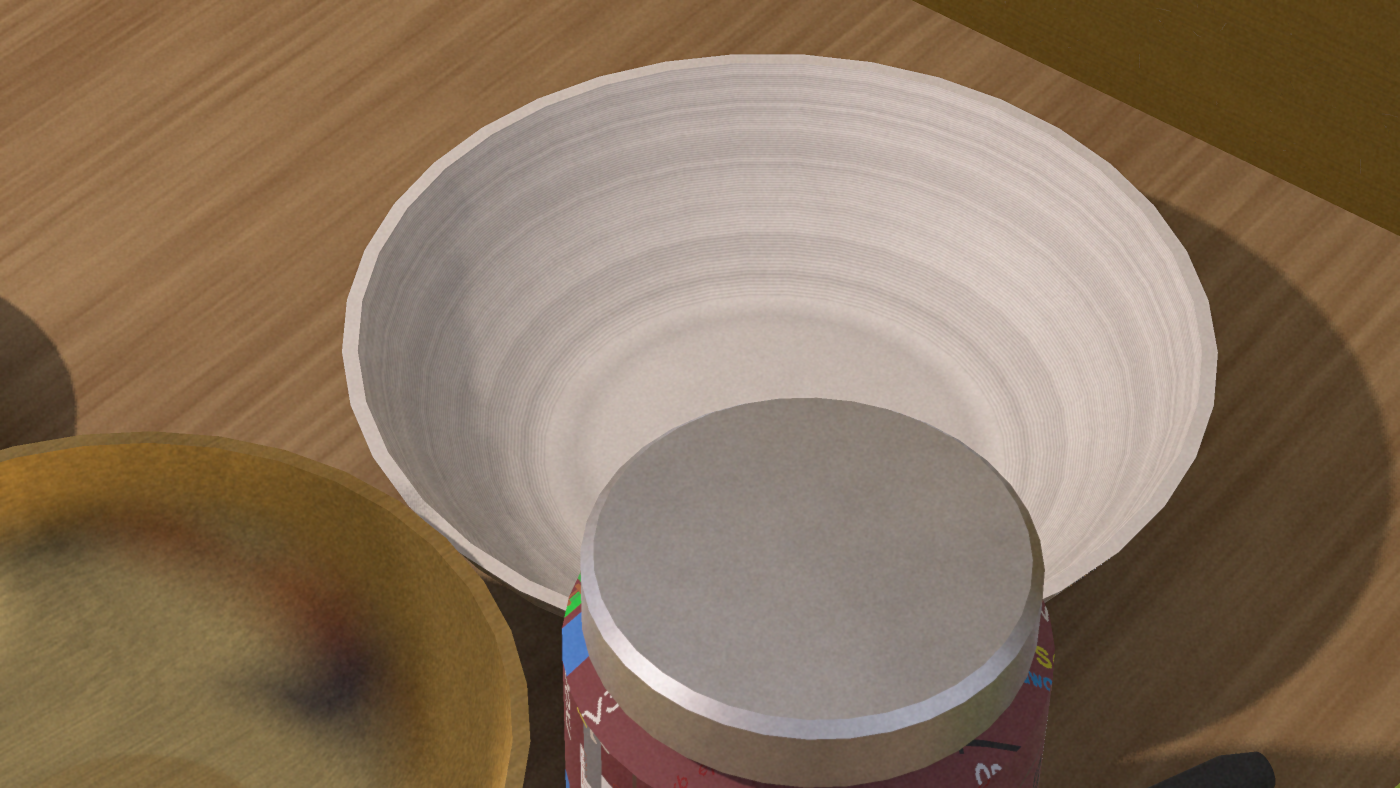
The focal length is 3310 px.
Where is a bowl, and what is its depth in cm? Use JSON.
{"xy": [770, 285], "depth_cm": 69.6}
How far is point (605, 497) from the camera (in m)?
0.511
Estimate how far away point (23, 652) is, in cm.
61.1
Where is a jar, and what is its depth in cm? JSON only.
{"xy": [807, 610], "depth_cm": 49.5}
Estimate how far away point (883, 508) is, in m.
0.510
